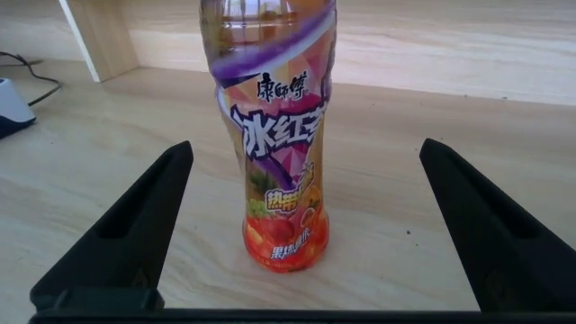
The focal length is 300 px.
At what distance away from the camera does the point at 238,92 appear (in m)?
0.130

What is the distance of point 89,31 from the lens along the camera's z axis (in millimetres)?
544

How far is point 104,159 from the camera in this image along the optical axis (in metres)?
0.349

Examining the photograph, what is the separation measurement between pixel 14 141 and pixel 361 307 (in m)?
0.492

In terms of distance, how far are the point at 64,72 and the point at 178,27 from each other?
325 millimetres

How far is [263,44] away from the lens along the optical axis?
0.381ft

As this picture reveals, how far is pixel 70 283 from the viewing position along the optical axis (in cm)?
6.3

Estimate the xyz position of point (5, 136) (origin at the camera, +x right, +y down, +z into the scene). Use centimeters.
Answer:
(-40.3, -3.7, 41.3)

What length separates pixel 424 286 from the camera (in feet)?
0.651

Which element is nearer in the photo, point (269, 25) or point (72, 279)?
point (72, 279)

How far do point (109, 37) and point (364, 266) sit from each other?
640 millimetres

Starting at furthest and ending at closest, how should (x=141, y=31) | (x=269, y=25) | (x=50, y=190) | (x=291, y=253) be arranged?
(x=141, y=31), (x=50, y=190), (x=291, y=253), (x=269, y=25)

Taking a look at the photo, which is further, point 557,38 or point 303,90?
point 557,38

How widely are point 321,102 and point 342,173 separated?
17.1 cm

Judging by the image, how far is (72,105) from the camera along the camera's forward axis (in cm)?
49.7

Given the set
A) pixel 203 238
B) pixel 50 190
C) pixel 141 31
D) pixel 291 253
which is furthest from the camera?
pixel 141 31

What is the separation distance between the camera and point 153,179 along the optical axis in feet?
0.312

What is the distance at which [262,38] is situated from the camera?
0.115 metres

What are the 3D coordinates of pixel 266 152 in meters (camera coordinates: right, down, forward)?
(-0.011, -0.005, 0.150)

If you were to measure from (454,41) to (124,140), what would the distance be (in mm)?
472

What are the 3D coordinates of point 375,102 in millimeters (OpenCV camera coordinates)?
(131, -90, 434)

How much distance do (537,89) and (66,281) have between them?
20.88 inches

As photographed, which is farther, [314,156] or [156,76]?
[156,76]
